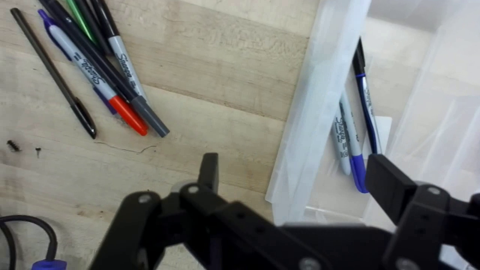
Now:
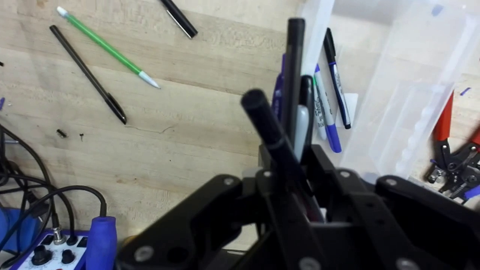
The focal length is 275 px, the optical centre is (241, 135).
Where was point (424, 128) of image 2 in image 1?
out of view
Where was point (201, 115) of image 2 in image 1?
[190, 133]
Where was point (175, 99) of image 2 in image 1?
[159, 111]
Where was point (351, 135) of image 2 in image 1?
hidden
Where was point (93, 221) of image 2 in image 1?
[35, 266]
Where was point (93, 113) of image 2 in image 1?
[55, 122]
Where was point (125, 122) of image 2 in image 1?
[94, 136]
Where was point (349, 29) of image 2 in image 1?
[382, 34]
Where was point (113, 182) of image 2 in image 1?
[73, 213]
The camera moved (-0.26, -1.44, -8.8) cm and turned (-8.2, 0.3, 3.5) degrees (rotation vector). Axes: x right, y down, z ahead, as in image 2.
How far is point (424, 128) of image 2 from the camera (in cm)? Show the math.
Same point in image 1: out of view, so can't triangulate
Depth ≈ 27.9 cm
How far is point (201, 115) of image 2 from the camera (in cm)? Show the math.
Same point in image 1: (190, 133)
Lens distortion: small
Corrected for the turn = (190, 133) rotated by (8.2, -0.3, -3.5) degrees = (187, 97)
Shift in y = 97 − 115 = -18 px
Pixels from centre = 97 − 135 = -38 px
Depth = (focal length × move down − pixels from centre × move ahead) / shift = (275 × (-1.44) − (-38) × (-8.8)) / (-18) = (-396 − 334.4) / (-18) = -730.4 / (-18) = 40.6 cm
